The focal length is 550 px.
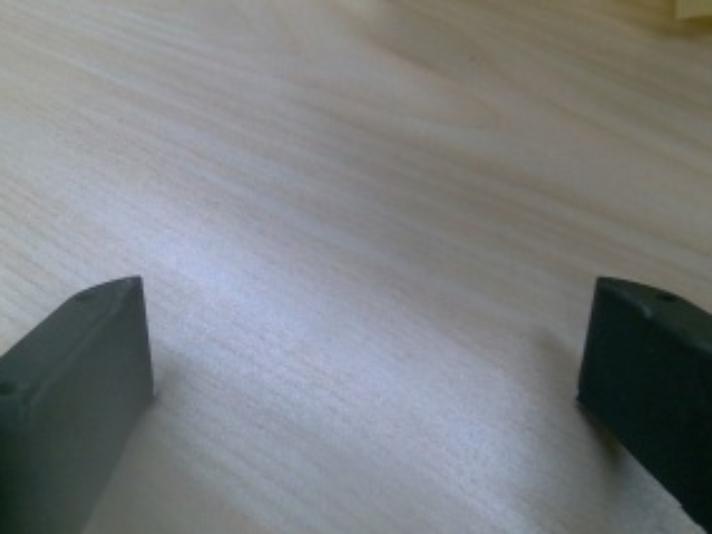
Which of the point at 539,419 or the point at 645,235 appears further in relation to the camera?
the point at 645,235

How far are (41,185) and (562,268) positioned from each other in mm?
117

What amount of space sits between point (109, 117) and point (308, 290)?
0.226ft

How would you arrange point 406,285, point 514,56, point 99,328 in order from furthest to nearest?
point 514,56 > point 406,285 > point 99,328

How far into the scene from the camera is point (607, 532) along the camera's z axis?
9.3cm

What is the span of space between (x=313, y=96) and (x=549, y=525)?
0.349 ft

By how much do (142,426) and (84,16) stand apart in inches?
4.68

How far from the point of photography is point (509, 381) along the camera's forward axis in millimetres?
105

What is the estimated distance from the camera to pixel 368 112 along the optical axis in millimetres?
137

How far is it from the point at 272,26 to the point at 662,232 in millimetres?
111

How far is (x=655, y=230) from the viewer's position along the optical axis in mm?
124

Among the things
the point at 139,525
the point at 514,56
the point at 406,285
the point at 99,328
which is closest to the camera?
the point at 99,328

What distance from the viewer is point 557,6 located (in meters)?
0.16

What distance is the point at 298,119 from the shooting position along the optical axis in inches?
5.28

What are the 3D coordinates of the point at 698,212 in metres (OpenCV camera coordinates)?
(0.076, -0.012, 0.127)

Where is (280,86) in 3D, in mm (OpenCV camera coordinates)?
(-19, -46, 139)

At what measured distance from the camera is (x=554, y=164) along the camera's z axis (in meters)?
0.13

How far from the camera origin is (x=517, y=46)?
15.2 centimetres

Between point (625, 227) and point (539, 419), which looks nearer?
point (539, 419)

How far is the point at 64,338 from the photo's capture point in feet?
0.20

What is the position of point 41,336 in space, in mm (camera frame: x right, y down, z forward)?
(-38, 8, 63)

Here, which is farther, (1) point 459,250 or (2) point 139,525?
(1) point 459,250
